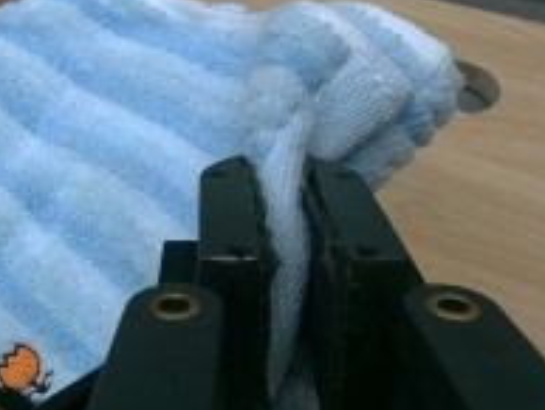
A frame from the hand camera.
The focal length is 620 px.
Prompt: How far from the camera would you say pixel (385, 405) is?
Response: 8.1 cm

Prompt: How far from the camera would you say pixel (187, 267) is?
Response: 8.5 cm

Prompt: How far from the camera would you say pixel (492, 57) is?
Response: 37.6 cm

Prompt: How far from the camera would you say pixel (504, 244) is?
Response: 28.7 cm

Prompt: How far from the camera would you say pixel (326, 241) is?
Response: 8.5 cm

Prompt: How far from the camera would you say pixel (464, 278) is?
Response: 27.5 cm

